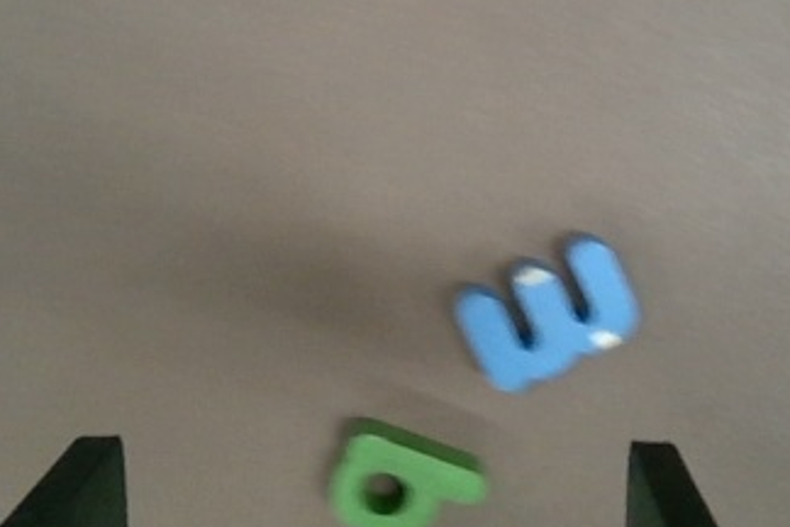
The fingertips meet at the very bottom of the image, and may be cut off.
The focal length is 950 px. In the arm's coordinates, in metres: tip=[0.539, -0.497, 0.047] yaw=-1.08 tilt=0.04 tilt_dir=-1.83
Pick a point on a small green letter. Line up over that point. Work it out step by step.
Small green letter: at (405, 481)
Spot straight below the gripper: (382, 388)
Offset right in the picture ≈ 0.005 m
Offset up in the picture ≈ -0.022 m
Picture right, in the arm's axes = (cos(yaw), sin(yaw)) = (cos(-1.08), sin(-1.08)) = (0.471, -0.882)
Picture up, in the arm's axes = (-sin(yaw), cos(yaw)) = (0.882, 0.471)
Move = offset right · picture right + offset up · picture up = 0.005 · (0.471, -0.882) + (-0.022) · (0.882, 0.471) = (-0.017, -0.015) m
Target = tip + move = (0.539, -0.497) + (-0.017, -0.015) = (0.522, -0.512) m
Length of the move = √((-0.017)² + (-0.015)²) = 0.023 m
Lined up to begin with (within 0.02 m)? 0.023 ≥ 0.02, so no
